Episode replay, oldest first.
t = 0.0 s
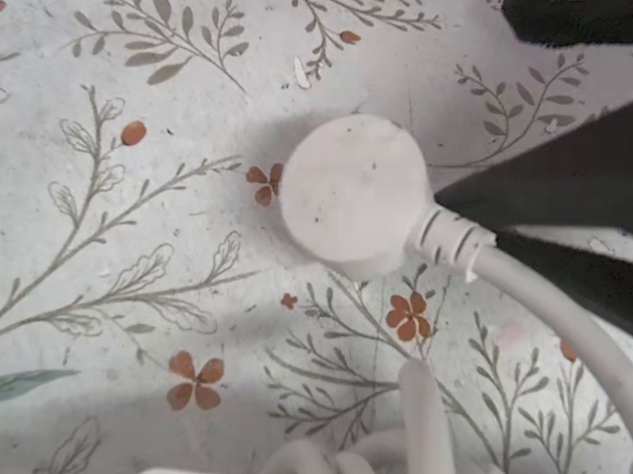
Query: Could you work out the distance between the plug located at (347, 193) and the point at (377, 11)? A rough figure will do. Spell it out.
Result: three inches
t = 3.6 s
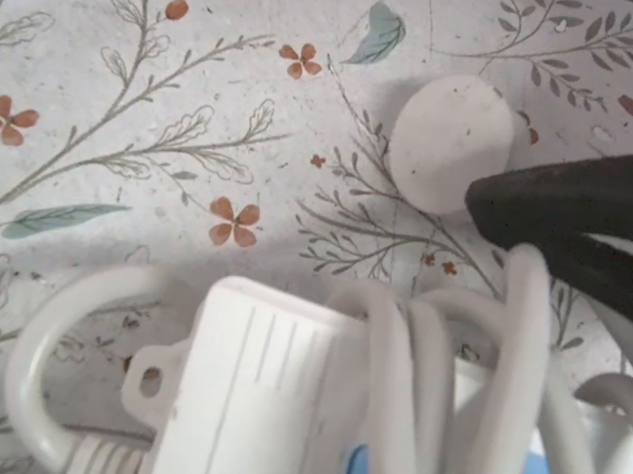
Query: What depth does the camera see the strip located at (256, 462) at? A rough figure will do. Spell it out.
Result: four inches
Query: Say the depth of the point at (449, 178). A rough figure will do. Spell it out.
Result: seven inches
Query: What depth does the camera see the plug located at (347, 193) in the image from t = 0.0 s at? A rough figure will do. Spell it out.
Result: six inches
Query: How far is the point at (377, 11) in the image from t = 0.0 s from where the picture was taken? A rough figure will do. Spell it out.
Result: eight inches
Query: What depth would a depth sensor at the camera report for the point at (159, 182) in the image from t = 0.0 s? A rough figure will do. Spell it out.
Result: seven inches
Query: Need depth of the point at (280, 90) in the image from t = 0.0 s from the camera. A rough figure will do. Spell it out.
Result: seven inches
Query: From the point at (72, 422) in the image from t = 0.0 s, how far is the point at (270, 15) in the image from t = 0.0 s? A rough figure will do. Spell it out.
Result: five inches
